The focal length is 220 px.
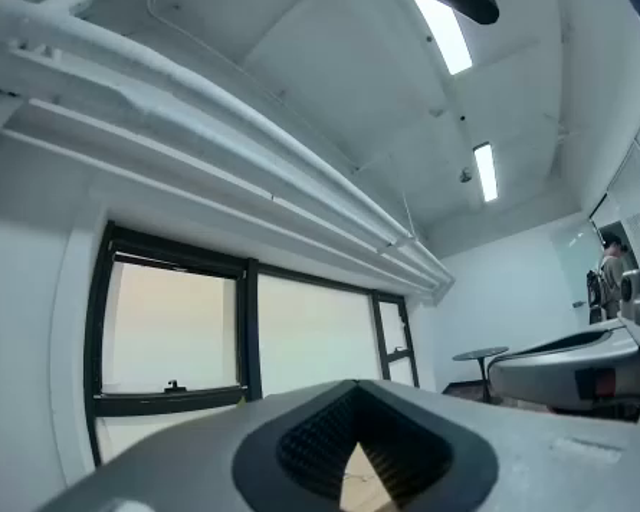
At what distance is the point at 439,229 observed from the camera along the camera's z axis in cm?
375.0

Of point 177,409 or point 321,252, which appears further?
point 321,252

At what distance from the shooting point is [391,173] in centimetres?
260.6

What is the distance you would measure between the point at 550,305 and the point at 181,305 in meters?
4.165

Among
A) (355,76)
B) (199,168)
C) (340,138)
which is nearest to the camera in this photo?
(199,168)

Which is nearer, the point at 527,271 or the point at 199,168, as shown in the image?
the point at 199,168

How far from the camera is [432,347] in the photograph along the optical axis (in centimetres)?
269.5

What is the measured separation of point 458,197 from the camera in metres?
3.052

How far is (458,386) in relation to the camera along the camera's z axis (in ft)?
8.858

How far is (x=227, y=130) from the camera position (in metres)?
0.863

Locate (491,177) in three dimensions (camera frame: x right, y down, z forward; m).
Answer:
(1.992, -0.989, 2.046)

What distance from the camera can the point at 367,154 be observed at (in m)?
2.336

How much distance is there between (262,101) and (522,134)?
9.802ft

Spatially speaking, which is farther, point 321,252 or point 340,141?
point 340,141

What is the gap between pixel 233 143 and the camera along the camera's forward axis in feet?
3.055

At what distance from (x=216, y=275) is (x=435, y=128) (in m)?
2.488

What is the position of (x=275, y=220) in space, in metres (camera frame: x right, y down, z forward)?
(-0.297, -0.234, 1.442)

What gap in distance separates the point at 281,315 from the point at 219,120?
4.223 ft

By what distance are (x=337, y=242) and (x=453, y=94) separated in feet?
6.141

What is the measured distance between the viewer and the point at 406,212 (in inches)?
126.91

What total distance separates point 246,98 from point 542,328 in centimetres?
431.7

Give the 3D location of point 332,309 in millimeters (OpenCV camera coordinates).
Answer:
(117, 515, 2021)

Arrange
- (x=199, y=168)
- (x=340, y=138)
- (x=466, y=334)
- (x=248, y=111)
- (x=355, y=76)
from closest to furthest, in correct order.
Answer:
(x=248, y=111)
(x=199, y=168)
(x=355, y=76)
(x=340, y=138)
(x=466, y=334)
